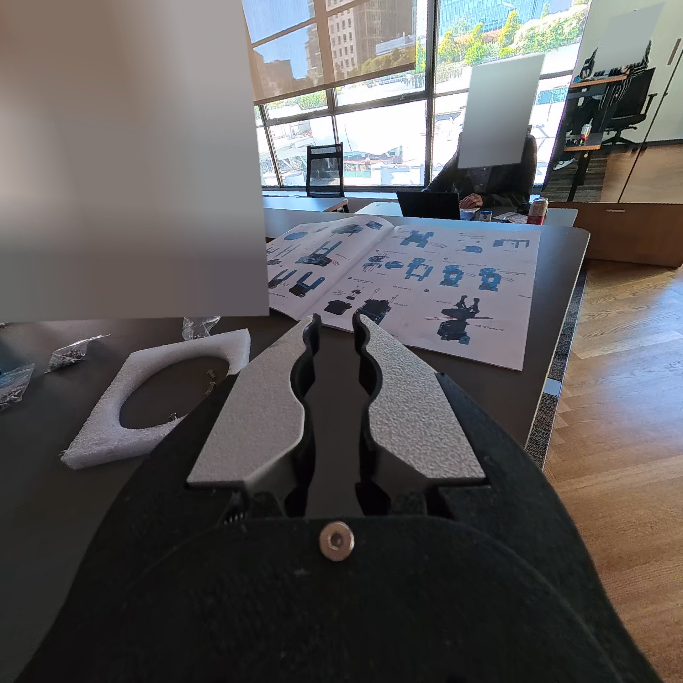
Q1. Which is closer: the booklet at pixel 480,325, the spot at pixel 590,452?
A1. the booklet at pixel 480,325

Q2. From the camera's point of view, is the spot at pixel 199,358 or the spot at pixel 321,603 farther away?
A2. the spot at pixel 199,358

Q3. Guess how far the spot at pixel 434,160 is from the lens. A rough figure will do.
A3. roughly 313 cm

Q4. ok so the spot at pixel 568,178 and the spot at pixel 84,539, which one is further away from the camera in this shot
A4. the spot at pixel 568,178

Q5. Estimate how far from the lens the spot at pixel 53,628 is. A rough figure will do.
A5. roughly 4 cm

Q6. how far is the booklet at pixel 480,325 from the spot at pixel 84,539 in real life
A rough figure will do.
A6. roughly 32 cm

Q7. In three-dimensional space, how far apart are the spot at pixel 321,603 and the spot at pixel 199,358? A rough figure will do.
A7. roughly 28 cm

